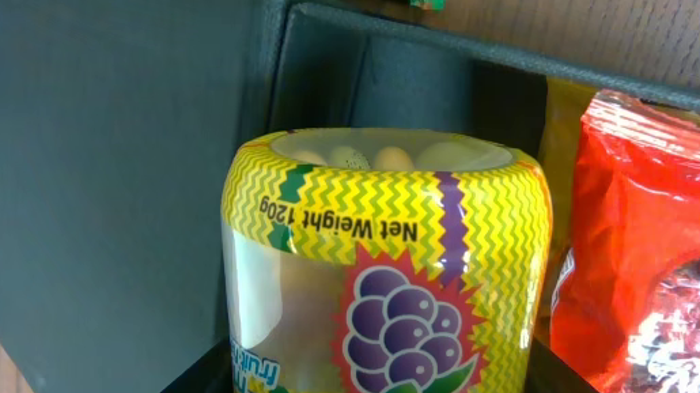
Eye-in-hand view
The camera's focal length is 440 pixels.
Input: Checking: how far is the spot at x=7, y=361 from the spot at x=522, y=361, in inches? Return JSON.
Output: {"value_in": 11.5}
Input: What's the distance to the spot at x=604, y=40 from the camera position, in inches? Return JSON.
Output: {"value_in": 5.6}
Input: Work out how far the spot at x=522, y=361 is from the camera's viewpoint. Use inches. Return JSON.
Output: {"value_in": 2.8}
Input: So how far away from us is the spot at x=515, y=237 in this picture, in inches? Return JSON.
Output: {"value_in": 2.4}
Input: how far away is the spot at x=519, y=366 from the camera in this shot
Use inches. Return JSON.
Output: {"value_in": 2.7}
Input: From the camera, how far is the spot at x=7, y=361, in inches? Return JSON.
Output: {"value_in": 9.9}
